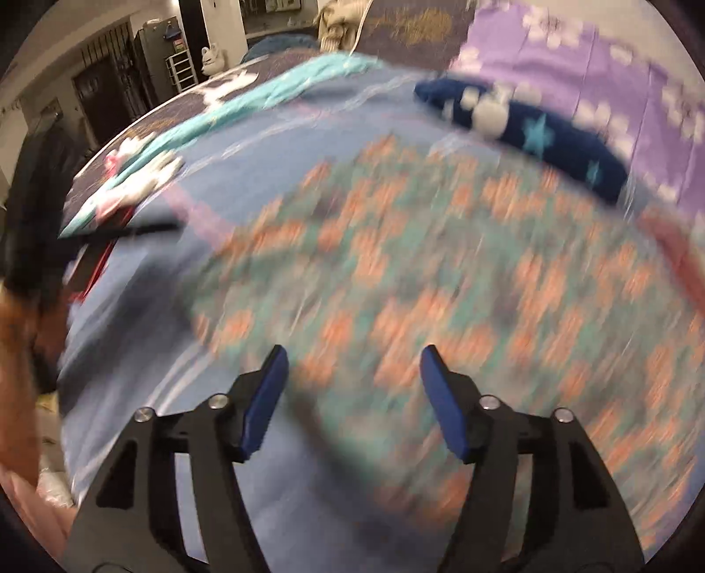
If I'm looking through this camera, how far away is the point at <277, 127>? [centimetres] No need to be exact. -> 43 cm
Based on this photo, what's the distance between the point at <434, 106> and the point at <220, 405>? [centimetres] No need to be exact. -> 51 cm
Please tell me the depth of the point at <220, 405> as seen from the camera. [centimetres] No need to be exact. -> 7 cm
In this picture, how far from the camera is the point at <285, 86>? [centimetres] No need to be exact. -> 54 cm
